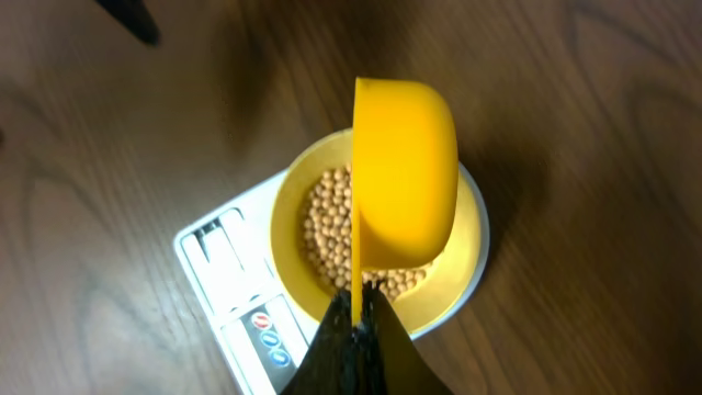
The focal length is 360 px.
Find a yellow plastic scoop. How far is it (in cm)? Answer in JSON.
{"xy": [406, 153], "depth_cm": 9.2}
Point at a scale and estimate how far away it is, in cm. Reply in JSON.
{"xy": [264, 329], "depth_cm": 25.7}
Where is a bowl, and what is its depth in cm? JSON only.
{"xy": [422, 306], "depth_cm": 20.6}
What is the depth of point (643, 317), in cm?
26.4
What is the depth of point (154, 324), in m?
0.278
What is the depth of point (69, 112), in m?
0.305
